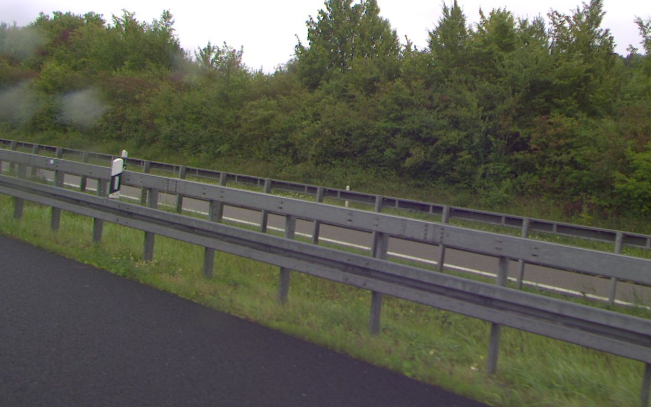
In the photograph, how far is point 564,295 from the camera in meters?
8.00

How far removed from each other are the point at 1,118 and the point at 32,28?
65.7 ft

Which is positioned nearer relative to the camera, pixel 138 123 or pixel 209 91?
pixel 209 91

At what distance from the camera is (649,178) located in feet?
60.1

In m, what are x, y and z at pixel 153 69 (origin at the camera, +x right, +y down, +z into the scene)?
(-13.14, -10.10, 43.63)

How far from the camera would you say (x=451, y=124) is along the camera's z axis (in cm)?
2368

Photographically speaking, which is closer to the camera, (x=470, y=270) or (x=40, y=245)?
(x=40, y=245)

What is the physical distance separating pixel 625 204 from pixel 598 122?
12.5 ft

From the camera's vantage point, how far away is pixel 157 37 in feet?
153

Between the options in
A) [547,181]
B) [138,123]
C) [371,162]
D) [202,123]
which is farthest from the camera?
[138,123]

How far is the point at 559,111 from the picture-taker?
22244mm

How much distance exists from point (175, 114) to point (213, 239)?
32104 millimetres

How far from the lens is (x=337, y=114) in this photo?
2764 cm

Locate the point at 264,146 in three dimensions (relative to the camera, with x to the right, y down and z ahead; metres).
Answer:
(-3.36, -3.13, 31.20)

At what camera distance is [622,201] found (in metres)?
18.9

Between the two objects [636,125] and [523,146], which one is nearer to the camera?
[636,125]

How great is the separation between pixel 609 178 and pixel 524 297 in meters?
15.2

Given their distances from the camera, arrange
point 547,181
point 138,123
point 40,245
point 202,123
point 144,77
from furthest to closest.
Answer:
point 144,77 → point 138,123 → point 202,123 → point 547,181 → point 40,245

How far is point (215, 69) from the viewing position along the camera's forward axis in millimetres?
40519

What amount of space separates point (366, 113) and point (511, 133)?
7.34 metres

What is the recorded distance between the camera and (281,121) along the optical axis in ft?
99.7

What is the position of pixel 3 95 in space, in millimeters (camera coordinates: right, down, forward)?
(-28714, -9486, 52767)

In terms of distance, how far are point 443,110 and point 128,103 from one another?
88.7ft
